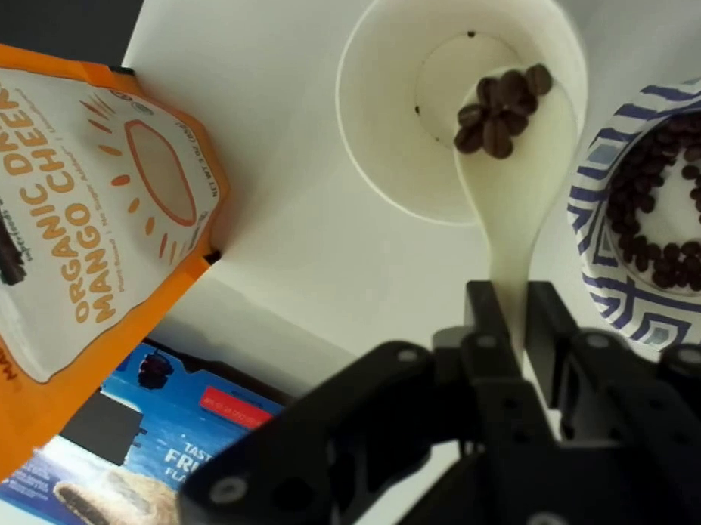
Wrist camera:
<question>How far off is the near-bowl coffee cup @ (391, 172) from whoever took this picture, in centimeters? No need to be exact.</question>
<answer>22 centimeters.</answer>
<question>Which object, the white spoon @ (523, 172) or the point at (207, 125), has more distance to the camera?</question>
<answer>The point at (207, 125).</answer>
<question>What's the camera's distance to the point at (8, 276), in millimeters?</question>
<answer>203 millimeters.</answer>
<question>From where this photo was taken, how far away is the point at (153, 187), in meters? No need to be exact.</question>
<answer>0.27 meters.</answer>
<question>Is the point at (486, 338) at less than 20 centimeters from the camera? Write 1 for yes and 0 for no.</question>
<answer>1</answer>
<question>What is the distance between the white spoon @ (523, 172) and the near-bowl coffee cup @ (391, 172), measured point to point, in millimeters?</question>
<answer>61 millimeters.</answer>
